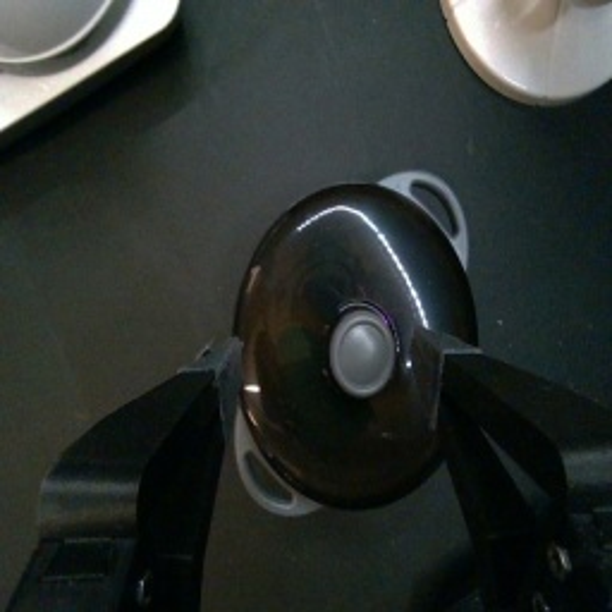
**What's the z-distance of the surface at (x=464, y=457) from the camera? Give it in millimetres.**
About 113 mm.

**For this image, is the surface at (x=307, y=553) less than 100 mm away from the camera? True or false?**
False

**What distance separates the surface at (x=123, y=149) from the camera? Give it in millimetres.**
Close to 207 mm.

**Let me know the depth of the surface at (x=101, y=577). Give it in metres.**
Roughly 0.067 m.

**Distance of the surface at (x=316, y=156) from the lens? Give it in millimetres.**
Roughly 208 mm.

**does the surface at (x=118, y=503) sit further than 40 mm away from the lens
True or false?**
True

